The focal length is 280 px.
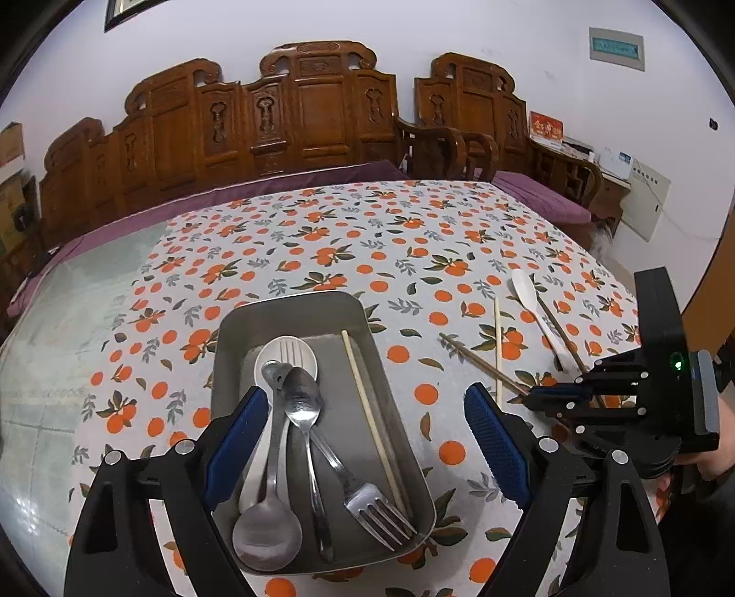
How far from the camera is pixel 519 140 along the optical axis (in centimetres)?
121.3

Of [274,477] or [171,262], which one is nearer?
[274,477]

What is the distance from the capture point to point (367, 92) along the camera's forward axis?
0.99m

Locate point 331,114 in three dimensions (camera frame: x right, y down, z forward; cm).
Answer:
(-15.7, -87.5, 101.6)

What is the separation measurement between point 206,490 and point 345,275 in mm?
314

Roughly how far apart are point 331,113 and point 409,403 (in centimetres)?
125.2

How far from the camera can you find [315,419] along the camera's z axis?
0.633ft

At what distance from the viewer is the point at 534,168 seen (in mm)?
1228

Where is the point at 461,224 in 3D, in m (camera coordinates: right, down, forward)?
(0.171, -0.158, 0.473)

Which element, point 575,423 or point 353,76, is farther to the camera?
point 353,76

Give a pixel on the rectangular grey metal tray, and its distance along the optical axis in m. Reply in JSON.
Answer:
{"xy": [294, 303], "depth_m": 0.244}

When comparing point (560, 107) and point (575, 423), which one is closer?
point (575, 423)

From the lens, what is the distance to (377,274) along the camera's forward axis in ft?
1.17

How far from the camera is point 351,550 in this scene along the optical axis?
0.14 metres

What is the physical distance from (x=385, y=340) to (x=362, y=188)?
448 millimetres

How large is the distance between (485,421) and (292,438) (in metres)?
0.16

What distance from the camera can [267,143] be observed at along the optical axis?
1.02 metres

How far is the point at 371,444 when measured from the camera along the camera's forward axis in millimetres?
198
